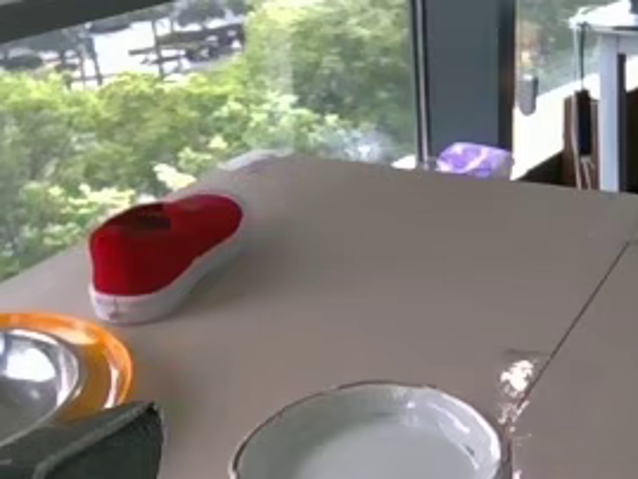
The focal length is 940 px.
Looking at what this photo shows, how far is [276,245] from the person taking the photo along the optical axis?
2.239 feet

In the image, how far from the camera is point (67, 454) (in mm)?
79

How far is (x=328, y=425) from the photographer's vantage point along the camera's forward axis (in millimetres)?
193

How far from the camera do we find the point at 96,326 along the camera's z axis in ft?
1.834

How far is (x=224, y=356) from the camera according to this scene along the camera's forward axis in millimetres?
540

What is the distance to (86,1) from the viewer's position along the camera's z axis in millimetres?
989

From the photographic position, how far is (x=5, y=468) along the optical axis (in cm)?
7.6

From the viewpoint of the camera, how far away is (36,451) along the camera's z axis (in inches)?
3.14

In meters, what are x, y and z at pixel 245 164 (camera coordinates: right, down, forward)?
(-0.062, -0.062, 0.838)

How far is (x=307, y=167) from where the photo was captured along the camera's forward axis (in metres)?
0.838
